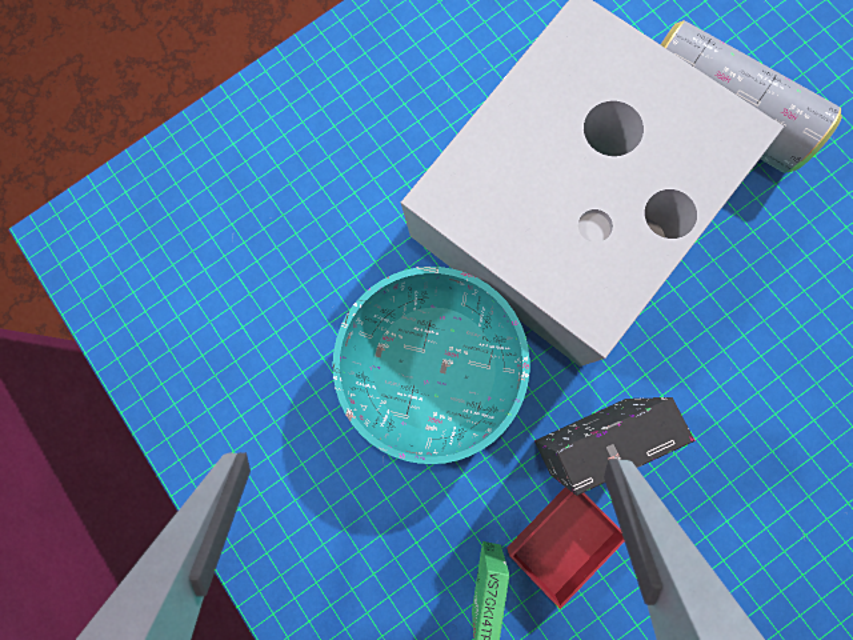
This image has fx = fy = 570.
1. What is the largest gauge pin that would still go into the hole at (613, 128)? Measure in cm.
3.9
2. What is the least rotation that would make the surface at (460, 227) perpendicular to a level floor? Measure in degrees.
90
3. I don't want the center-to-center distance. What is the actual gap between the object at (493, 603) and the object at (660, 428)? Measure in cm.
6.2
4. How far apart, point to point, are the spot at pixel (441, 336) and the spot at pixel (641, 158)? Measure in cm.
18.7
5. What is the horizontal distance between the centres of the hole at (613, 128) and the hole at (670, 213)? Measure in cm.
6.8
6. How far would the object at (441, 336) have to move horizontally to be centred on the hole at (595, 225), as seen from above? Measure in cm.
13.8
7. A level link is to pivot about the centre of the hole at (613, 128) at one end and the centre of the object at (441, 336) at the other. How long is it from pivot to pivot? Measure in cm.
19.6
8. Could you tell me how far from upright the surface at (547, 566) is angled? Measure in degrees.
90
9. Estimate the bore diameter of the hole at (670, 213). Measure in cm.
3.3
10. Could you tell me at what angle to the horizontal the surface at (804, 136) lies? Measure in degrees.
36
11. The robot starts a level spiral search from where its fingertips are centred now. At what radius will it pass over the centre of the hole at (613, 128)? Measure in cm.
22.5
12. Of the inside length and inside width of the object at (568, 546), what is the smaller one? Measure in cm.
4.4
